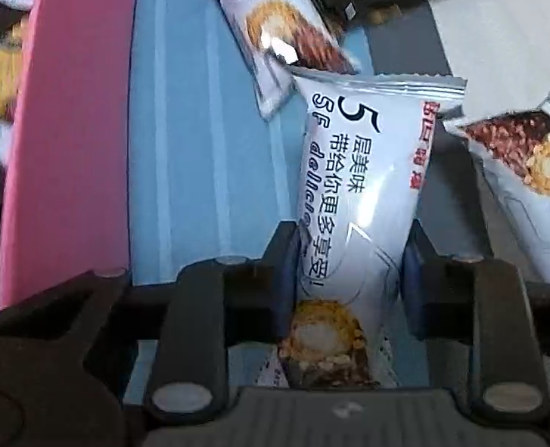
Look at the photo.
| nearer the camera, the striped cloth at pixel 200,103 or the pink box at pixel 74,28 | pink box |
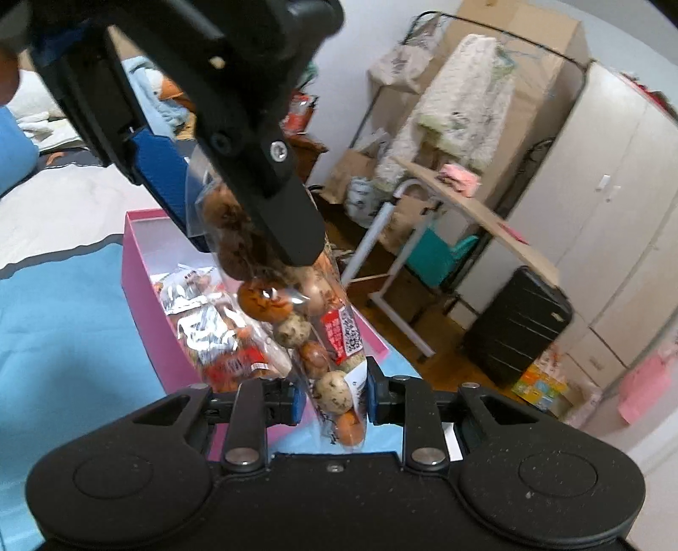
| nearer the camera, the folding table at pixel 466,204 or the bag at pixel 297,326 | bag |
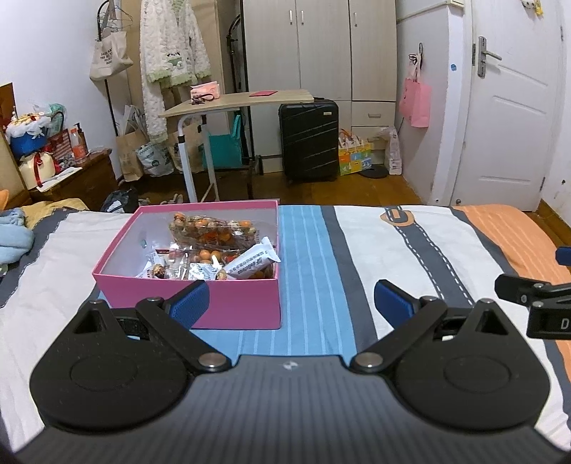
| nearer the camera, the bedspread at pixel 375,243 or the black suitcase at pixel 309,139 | bedspread |
